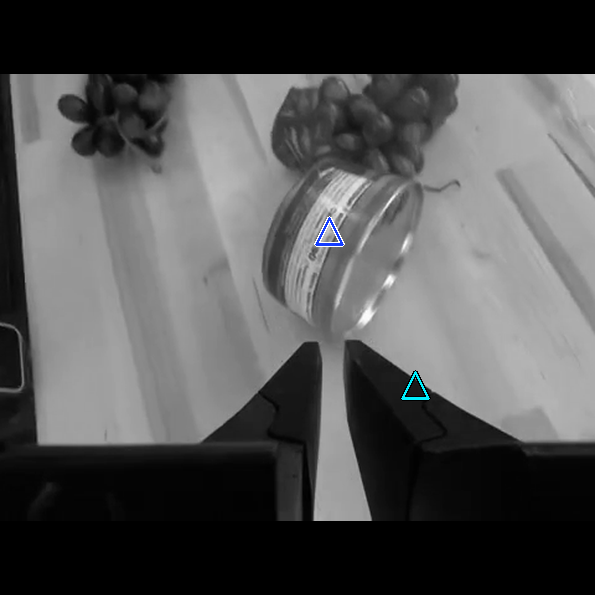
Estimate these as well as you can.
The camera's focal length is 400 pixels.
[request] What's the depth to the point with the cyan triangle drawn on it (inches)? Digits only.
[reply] 3.1
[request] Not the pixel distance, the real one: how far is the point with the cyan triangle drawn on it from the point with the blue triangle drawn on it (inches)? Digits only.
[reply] 3.9
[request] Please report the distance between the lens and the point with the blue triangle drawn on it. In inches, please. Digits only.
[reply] 6.5
